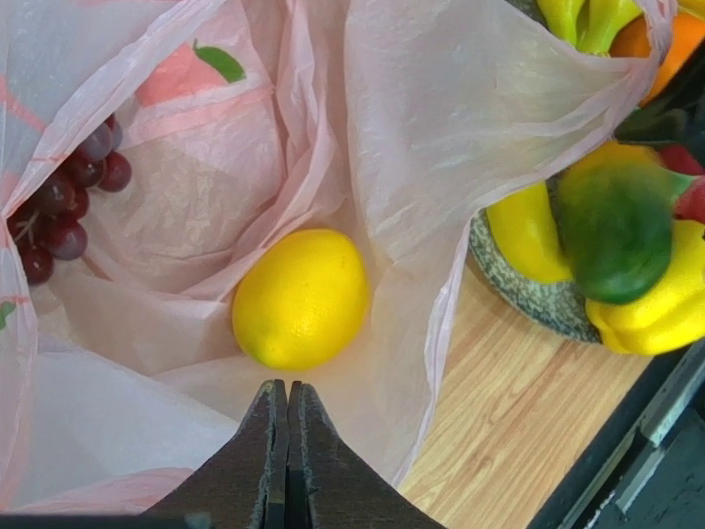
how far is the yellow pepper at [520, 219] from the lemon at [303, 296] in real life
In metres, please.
around 0.157 m
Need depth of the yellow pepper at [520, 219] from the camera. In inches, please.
around 15.4 in
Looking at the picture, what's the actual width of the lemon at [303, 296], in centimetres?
around 7.9 cm
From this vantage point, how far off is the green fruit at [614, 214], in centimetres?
around 35.8 cm
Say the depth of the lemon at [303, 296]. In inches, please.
around 12.6 in
